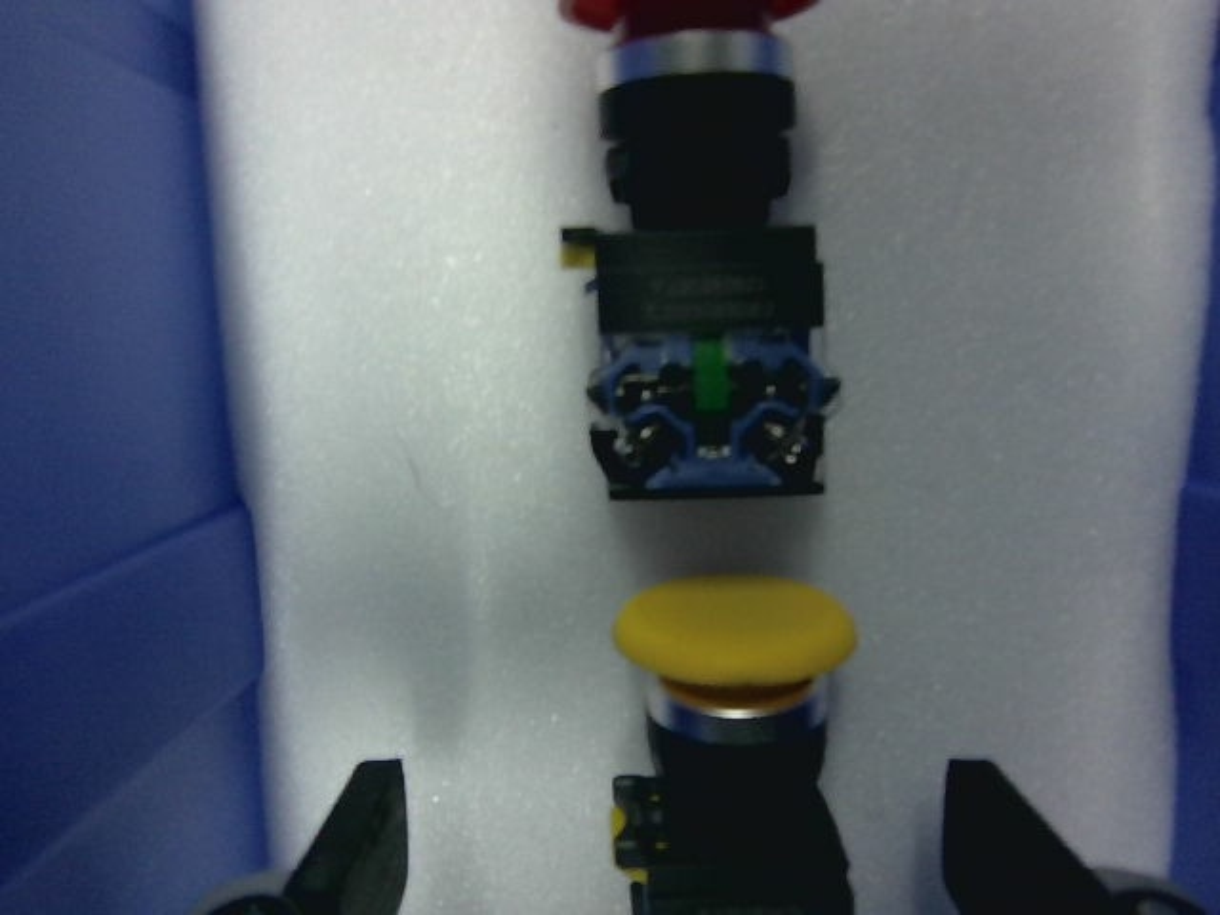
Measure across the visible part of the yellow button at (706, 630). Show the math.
Real span ≈ 3.9 cm
Edge pixels: (614, 630), (854, 630)
Span in pixels = 854 − 614 = 240 px
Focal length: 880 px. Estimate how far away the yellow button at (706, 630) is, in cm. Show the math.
Distance from the camera = focal length × real span / span in pixels = 880 × 3.9 / 240 = 14.3 cm
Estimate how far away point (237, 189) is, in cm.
15.2
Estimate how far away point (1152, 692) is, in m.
0.16
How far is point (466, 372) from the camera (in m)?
0.16
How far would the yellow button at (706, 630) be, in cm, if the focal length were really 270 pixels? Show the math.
Distance from the camera = focal length × real span / span in pixels = 270 × 3.9 / 240 = 4.4 cm
